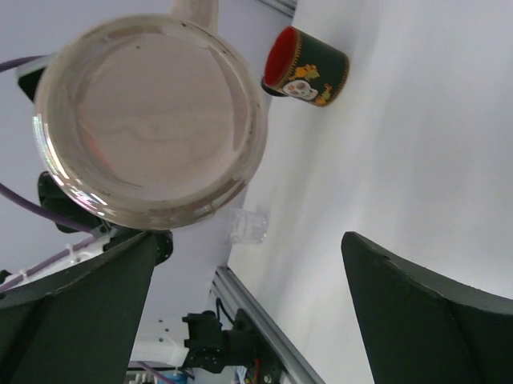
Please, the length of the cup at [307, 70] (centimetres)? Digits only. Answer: 14.9
